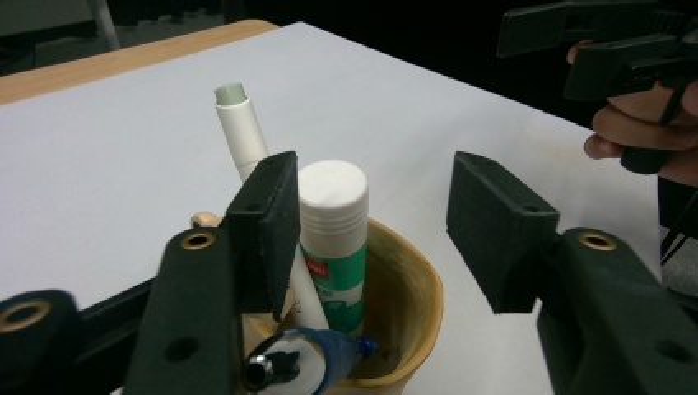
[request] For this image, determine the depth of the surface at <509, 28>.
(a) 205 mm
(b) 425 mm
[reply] (a)
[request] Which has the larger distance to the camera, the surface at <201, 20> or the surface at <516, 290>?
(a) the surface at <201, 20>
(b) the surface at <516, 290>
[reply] (a)
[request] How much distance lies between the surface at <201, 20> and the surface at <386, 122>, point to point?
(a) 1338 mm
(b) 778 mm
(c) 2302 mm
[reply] (c)
